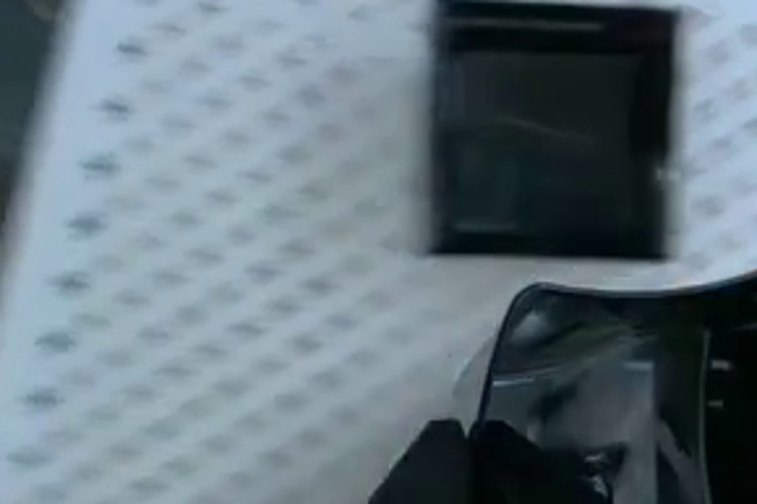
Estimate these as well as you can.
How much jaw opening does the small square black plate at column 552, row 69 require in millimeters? The small square black plate at column 552, row 69: about 60 millimeters.
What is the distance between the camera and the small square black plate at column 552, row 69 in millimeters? It's 216 millimeters away.
